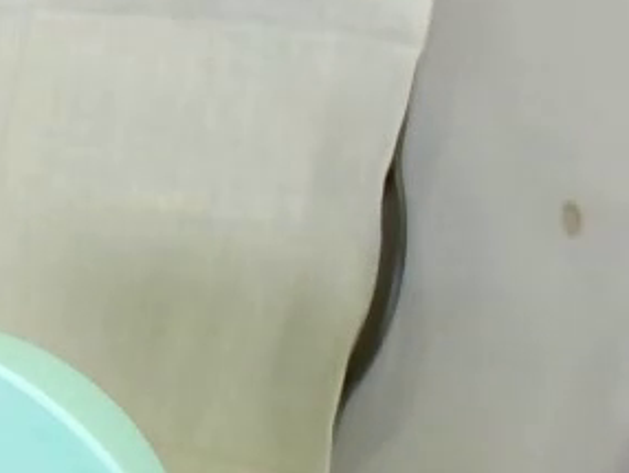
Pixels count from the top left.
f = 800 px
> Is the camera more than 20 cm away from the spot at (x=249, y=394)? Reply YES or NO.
YES.
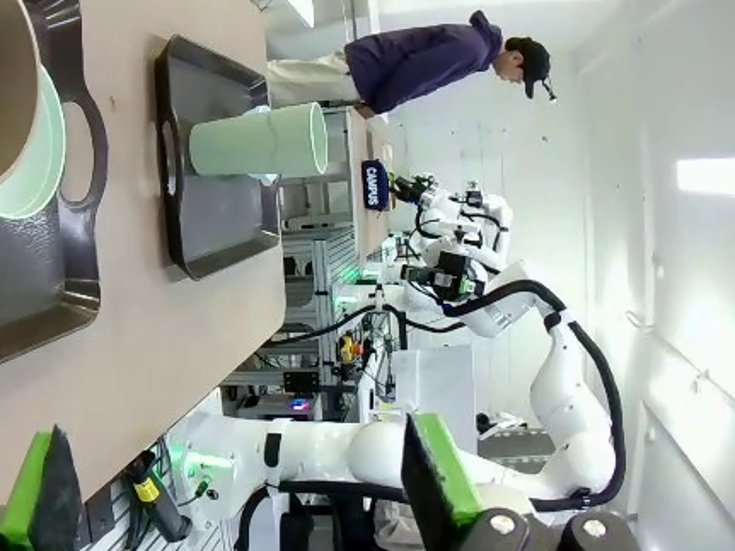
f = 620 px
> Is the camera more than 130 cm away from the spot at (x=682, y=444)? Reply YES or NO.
YES.
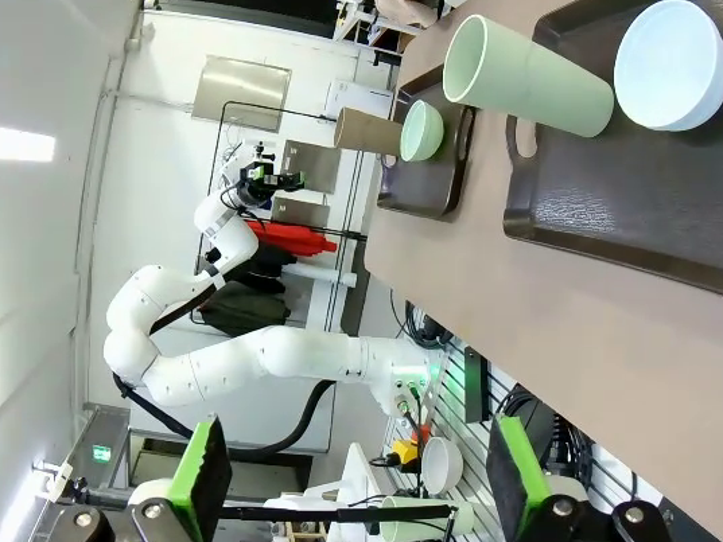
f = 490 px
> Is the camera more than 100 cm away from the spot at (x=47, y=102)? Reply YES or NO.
YES.
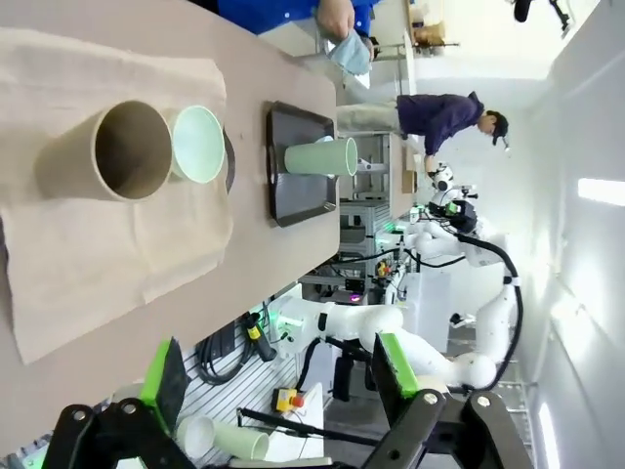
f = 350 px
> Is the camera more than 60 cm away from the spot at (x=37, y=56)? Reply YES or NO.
NO.
